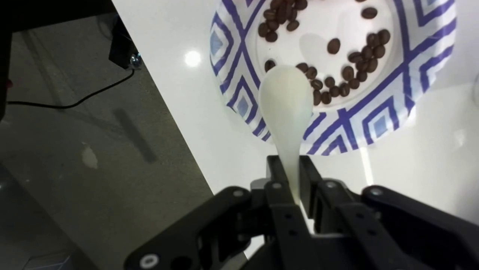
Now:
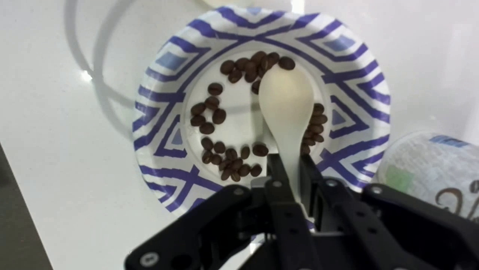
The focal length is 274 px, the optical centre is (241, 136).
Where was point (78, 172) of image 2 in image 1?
[214, 106]
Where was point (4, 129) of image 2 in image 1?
[161, 81]
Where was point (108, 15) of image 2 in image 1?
out of view
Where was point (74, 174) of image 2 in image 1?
[212, 108]
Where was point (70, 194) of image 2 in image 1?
[212, 125]
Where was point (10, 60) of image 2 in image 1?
[155, 25]
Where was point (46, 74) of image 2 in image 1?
[179, 29]
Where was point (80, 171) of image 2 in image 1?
[215, 105]
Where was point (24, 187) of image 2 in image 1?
[181, 124]
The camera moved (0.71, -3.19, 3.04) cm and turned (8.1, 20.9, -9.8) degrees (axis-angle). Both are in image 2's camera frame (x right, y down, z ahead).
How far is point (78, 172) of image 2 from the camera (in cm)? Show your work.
Match in image 1: (214, 106)
Lens distortion: small
Without the rotation = (214, 106) rotated by (-8.1, -20.9, 9.8) degrees = (108, 130)
Shift in y = 130 - 172 = -42 px
Pixels from centre = 130 - 136 = -6 px
Depth = (focal length * move down - pixels from centre * move ahead) / shift = (274 * (-3.19) - (-6) * 3.04) / (-42) = (-874.06 - (-18.24)) / (-42) = -855.82 / (-42) = 20.4 cm
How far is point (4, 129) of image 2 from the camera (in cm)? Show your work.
Match in image 1: (161, 81)
Lens distortion: small
Without the rotation = (161, 81) rotated by (-8.1, -20.9, 9.8) degrees = (48, 90)
Shift in x = 48 - 4 = 44 px
Pixels from centre = 48 - 241 = -193 px
Depth = (focal length * move right - pixels from centre * move ahead) / shift = (274 * 0.71 - (-193) * 3.04) / 44 = (194.54 - (-586.72)) / 44 = 781.26 / 44 = 17.8 cm
